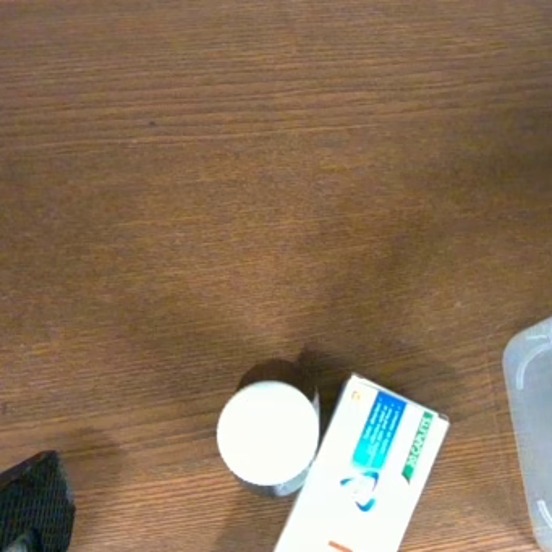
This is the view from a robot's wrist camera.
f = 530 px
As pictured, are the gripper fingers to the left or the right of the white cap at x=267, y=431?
right
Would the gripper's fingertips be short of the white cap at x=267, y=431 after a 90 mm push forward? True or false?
false
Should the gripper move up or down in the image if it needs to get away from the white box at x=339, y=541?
up
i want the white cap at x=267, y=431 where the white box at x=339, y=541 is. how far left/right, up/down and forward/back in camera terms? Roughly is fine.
right 22 mm / down 64 mm / forward 67 mm
